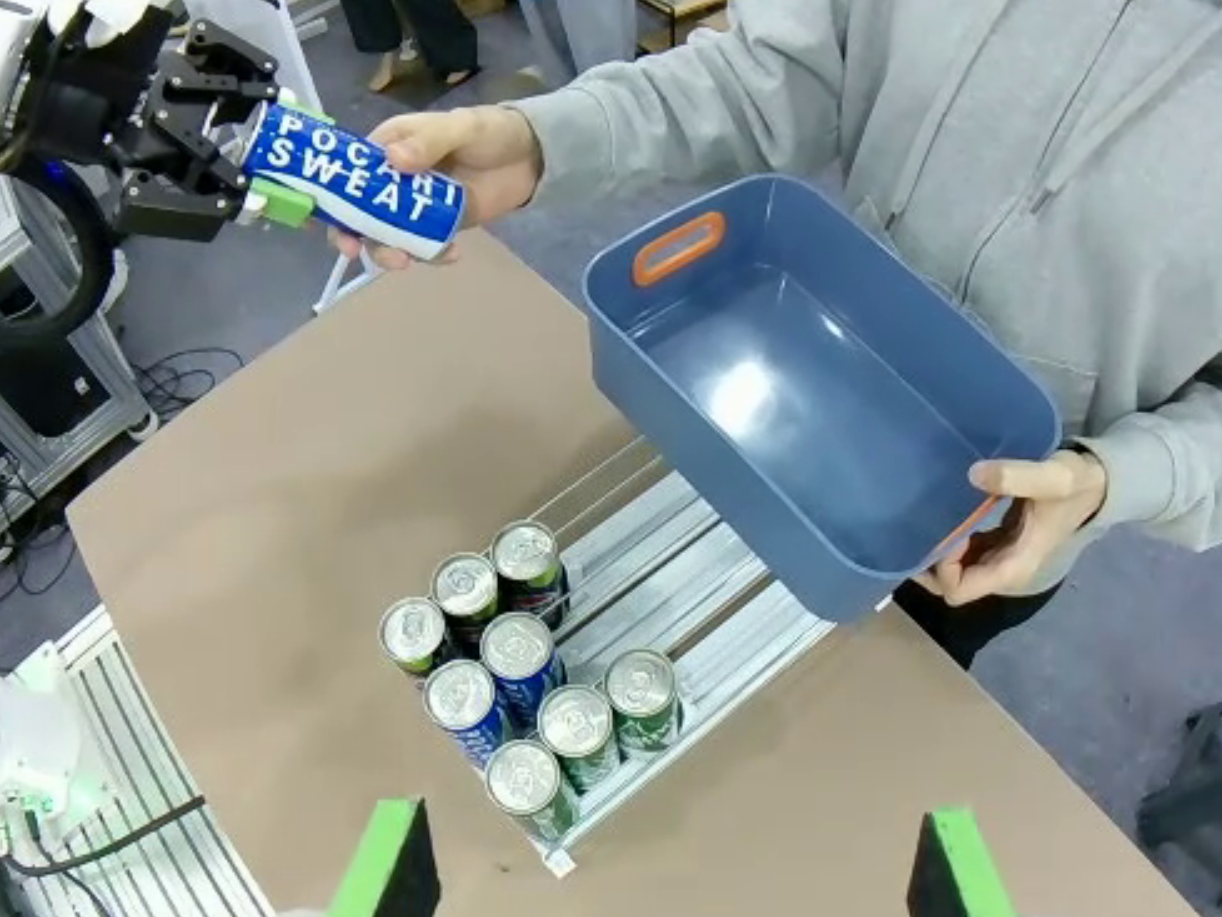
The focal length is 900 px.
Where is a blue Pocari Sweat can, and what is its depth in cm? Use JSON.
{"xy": [411, 213], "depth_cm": 45.6}
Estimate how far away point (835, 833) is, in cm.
70.8
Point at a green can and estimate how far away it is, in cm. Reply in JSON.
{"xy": [643, 688], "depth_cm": 61.9}
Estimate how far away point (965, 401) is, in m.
0.608
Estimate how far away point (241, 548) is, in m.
0.839
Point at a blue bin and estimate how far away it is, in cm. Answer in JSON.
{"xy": [825, 401], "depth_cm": 64.3}
